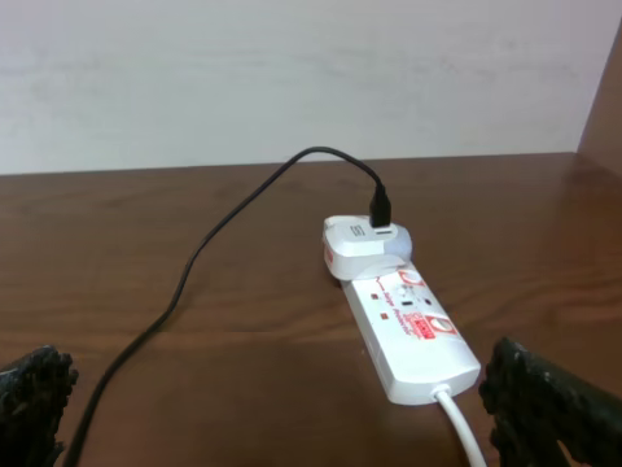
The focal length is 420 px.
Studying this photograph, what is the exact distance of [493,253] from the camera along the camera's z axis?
17.63 inches

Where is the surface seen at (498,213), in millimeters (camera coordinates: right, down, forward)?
(219, -24, 519)

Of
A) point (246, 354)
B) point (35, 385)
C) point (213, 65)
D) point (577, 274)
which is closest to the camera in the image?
point (35, 385)

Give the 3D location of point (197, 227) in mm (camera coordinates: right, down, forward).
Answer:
(-128, -7, 464)

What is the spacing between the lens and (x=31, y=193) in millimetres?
526

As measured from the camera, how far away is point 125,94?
0.533 meters

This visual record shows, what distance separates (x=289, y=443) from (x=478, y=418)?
0.404 feet

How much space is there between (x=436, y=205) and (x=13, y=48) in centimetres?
55.5

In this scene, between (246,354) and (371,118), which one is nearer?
(246,354)

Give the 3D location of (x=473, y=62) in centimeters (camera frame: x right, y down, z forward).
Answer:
(22.5, -23.8, 60.8)

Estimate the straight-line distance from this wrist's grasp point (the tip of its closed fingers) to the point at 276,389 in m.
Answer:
0.208

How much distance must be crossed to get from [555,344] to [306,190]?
317 millimetres

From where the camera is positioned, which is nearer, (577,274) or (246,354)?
(246,354)

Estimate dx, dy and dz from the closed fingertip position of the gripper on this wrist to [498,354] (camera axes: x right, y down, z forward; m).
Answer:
(0.051, -0.008, 0.001)

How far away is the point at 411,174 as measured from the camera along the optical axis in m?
0.605

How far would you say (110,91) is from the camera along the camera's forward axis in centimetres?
52.7

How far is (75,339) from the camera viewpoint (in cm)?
31.7

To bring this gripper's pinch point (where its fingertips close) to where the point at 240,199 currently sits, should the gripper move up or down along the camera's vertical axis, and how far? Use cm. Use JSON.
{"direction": "up", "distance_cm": 7.8}

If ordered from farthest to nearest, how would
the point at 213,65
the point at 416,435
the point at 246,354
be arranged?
the point at 213,65 > the point at 246,354 > the point at 416,435

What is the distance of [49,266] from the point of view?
394mm

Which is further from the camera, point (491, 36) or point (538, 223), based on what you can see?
point (491, 36)

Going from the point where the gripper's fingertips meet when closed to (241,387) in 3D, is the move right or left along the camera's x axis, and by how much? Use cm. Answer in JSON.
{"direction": "left", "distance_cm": 3.8}

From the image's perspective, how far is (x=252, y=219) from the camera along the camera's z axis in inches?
18.97

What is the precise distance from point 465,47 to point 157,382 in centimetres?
56.9

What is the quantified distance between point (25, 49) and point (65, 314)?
36.0cm

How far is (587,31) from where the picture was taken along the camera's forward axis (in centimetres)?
61.6

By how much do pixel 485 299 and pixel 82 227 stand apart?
1.395 feet
